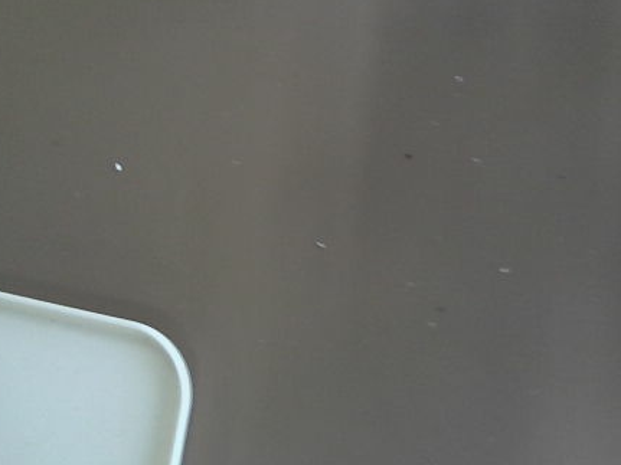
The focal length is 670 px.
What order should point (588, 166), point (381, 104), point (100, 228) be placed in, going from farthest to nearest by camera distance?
point (100, 228)
point (381, 104)
point (588, 166)

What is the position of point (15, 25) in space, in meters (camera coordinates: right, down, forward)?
(-0.162, -0.114, 0.370)

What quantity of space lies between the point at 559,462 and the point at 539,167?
0.131m

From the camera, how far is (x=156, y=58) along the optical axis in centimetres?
34.9

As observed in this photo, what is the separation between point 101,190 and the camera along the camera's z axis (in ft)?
1.144

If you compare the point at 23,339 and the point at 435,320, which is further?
the point at 23,339

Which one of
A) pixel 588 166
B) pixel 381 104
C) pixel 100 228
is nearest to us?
pixel 588 166

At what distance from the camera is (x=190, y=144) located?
1.116 feet

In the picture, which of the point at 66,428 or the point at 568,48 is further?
the point at 66,428

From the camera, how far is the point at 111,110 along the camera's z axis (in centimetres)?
35.2

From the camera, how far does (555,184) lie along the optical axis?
0.981 ft

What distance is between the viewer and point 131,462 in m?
0.329

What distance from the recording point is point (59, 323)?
1.125 feet

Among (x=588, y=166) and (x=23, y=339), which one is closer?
(x=588, y=166)

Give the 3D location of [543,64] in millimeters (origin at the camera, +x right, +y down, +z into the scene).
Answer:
(108, -78, 305)

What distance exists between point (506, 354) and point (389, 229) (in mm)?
77

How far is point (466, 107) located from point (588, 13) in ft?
0.227

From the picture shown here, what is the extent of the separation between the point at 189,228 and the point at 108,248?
0.045 meters

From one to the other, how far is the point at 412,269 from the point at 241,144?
0.106 m

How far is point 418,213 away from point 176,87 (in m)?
0.141

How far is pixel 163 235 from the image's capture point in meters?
0.339

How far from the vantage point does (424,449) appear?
0.300 meters

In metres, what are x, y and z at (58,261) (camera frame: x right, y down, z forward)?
(-0.131, 0.015, 0.350)
